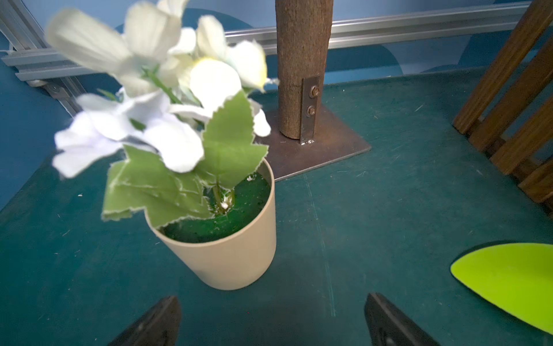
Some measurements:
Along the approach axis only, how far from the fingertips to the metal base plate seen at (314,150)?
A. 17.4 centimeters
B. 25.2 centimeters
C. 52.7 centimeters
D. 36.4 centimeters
A
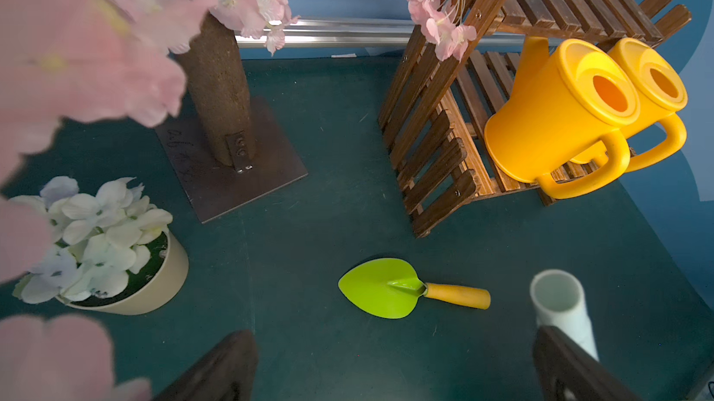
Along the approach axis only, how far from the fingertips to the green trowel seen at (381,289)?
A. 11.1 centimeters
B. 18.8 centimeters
B
